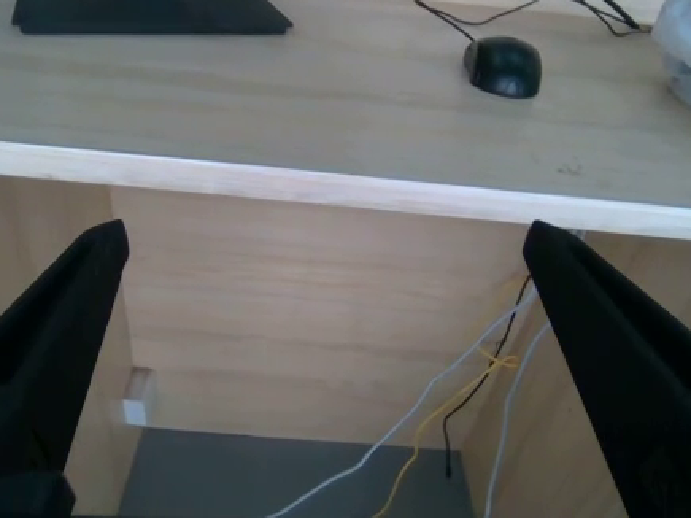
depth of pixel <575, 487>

79.2 cm

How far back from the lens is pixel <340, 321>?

93.3 cm

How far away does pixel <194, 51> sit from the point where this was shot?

37.0 cm

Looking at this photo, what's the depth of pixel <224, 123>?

27.5 cm

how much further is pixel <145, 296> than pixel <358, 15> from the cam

34.2 cm

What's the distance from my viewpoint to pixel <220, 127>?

26.9 cm

